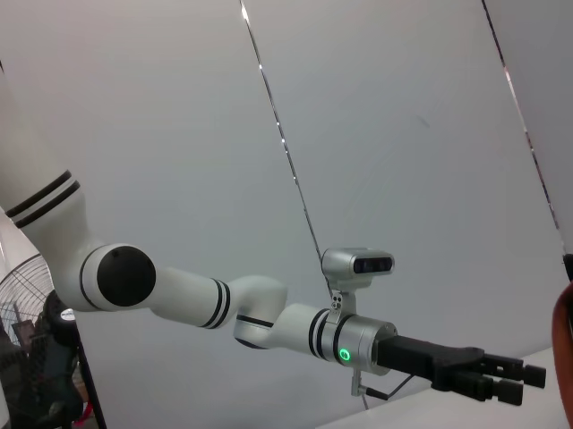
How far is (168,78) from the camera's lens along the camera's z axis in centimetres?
89.8

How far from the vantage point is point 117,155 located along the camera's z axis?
34.69 inches

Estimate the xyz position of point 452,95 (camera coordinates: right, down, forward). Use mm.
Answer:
(285, -216, 973)

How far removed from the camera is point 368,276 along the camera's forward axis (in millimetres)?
611

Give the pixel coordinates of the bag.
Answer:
(568, 331)

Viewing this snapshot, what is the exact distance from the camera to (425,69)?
38.12 inches

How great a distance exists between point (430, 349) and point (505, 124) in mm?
583

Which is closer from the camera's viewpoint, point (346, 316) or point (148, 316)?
point (346, 316)

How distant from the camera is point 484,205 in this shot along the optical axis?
3.194ft

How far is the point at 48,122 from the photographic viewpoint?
34.17 inches

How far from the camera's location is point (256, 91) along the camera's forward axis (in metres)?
0.919

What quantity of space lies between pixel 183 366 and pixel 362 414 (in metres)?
0.306

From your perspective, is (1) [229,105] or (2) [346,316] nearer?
(2) [346,316]

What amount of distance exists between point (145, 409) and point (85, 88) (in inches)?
20.66

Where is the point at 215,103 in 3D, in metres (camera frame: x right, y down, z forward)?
(-0.129, -0.189, 0.908)

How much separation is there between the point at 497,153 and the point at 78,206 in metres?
0.733

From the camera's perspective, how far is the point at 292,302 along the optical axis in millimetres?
912
